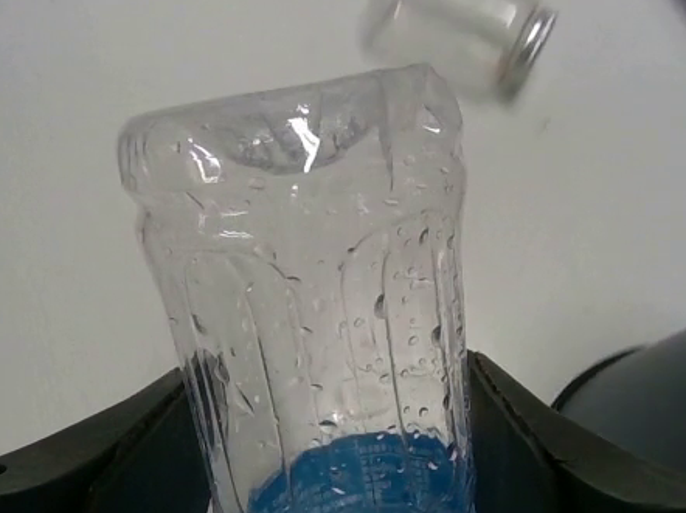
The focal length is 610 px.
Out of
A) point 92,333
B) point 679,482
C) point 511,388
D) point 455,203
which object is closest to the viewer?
point 679,482

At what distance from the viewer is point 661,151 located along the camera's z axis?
1.543 ft

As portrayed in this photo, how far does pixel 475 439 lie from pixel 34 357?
357mm

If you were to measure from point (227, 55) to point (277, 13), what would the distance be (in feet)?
0.19

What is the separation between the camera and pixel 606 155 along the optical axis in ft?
1.53

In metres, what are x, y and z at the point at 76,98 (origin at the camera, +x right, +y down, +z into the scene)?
(-0.202, -0.120, 0.480)

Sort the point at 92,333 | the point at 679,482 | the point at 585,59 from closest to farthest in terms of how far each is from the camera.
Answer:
the point at 679,482 → the point at 92,333 → the point at 585,59

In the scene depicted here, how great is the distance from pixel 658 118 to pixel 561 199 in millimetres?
116

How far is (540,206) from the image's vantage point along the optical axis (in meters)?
0.45

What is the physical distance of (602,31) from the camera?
514 mm

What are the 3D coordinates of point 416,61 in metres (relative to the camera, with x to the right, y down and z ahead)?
(0.060, -0.157, 0.499)

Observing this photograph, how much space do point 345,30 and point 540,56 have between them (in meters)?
0.16

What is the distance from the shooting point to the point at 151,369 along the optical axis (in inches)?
15.79

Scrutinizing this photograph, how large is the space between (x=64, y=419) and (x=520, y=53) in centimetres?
43.8

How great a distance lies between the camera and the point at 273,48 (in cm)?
50.1

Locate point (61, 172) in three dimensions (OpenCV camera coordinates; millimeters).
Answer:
(-205, -60, 456)

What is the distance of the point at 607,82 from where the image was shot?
19.45 inches

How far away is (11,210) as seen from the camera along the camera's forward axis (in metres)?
0.44

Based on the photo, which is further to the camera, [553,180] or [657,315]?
[553,180]

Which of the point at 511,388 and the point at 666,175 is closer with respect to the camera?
the point at 511,388

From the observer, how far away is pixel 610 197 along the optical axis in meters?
0.45

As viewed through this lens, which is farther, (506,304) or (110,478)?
(506,304)

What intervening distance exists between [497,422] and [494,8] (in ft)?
1.60
